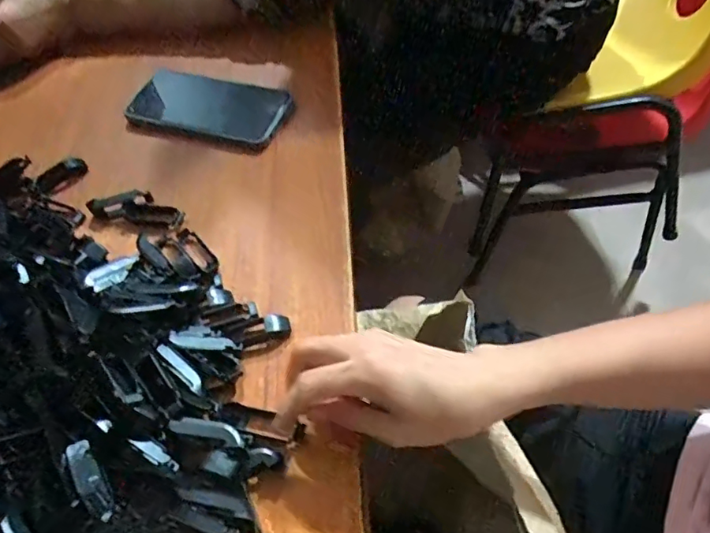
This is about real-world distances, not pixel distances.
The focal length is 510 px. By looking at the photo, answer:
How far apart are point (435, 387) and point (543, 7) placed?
1.801ft

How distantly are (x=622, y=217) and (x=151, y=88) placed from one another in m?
0.81

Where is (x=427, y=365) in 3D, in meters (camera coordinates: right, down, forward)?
(0.041, 0.056, 0.291)

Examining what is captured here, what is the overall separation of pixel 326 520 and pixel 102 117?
457mm

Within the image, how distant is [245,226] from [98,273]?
0.395 feet

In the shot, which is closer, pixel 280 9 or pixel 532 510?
pixel 532 510

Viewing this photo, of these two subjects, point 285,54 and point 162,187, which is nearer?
point 162,187

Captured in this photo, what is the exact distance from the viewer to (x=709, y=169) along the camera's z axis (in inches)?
45.29

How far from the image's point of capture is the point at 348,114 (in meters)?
0.91

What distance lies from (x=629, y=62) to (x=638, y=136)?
13.4 centimetres

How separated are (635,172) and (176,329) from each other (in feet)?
2.54

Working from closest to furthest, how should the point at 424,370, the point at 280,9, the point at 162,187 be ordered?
the point at 424,370 < the point at 162,187 < the point at 280,9

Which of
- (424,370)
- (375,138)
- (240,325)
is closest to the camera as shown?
(424,370)

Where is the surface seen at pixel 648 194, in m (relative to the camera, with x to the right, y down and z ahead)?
(0.501, -0.123, 0.877)

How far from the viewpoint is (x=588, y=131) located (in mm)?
784

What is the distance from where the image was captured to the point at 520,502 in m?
0.33

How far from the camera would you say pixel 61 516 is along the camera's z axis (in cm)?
28.3

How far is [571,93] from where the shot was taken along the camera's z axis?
2.439 ft

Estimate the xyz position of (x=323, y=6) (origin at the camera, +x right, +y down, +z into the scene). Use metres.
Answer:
(-0.035, -0.294, 0.581)

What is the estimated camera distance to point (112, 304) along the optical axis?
1.163 feet

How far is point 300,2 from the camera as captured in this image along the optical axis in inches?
22.49

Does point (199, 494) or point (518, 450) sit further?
point (518, 450)

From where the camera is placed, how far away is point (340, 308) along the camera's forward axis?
38.6cm
